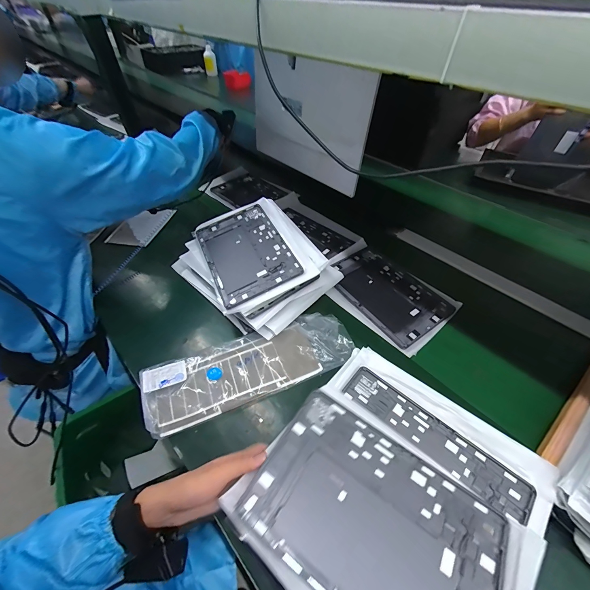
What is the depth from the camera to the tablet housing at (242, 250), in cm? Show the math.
Edge pixels: (213, 280), (287, 244)
Physical size parallel to the image plane: about 17.9 cm
Size in the image = sqrt((287 - 213)^2 + (280 - 244)^2) = 82 px
Focal length: about 290 px
Depth = focal length * physical size / size in the image = 290 * 17.9 / 82 = 63.3 cm
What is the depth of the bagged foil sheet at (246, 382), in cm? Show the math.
Edge pixels: (142, 408), (349, 336)
Physical size parallel to the image plane: about 39.5 cm
Size in the image = sqrt((349 - 142)^2 + (408 - 336)^2) = 219 px
Depth = focal length * physical size / size in the image = 290 * 39.5 / 219 = 52.3 cm
